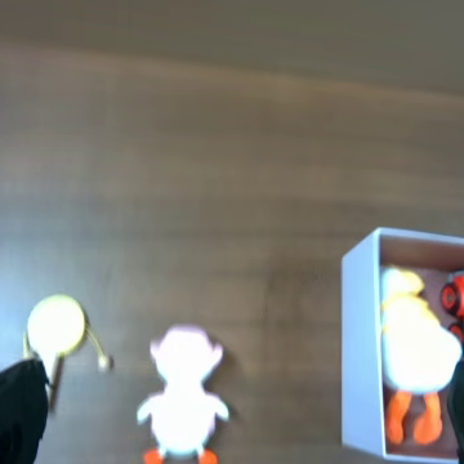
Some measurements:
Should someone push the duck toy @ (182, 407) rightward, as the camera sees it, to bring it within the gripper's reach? yes
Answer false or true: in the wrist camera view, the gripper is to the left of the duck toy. false
